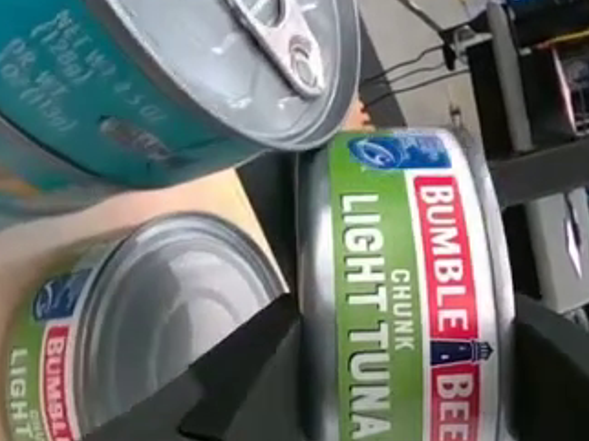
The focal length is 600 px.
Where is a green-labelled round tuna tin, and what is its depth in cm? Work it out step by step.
Location: (403, 322)
Edge pixels: (304, 333), (501, 321)
Size in pixels = sqrt((501 - 304)^2 + (333 - 321)^2) = 197 px
Real size ≈ 3.0 cm
Distance = focal length * real size / size in pixels = 600 * 3.0 / 197 = 9.1 cm
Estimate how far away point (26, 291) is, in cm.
16.1
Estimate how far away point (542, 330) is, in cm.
8.6
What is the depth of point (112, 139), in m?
0.098
